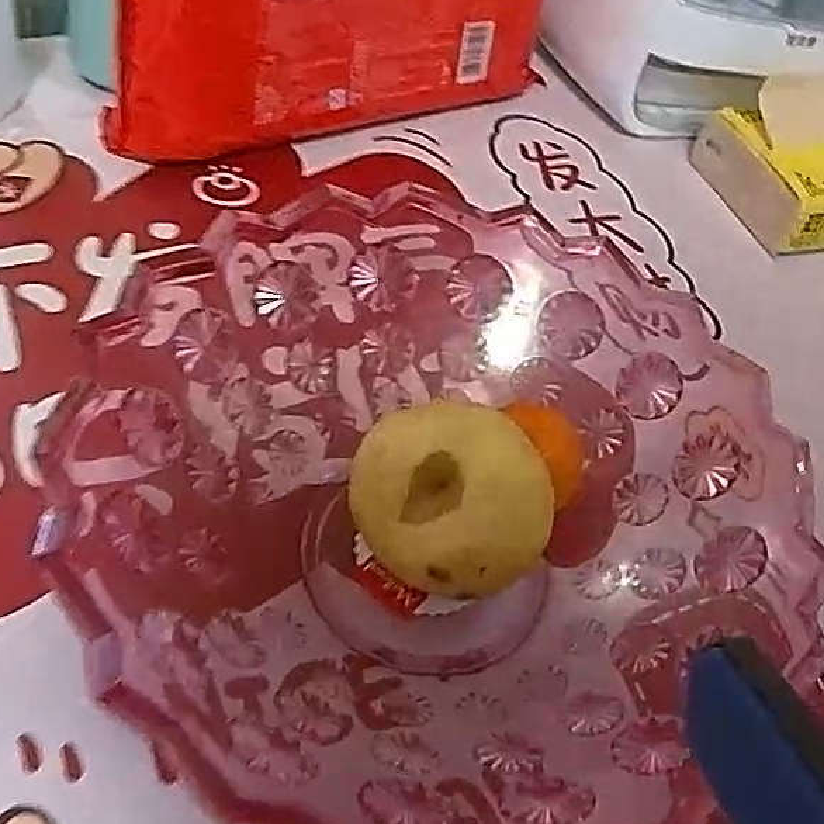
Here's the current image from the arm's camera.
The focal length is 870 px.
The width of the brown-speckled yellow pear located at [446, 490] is 7cm.
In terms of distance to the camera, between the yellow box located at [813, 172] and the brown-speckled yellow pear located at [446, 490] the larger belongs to the yellow box.
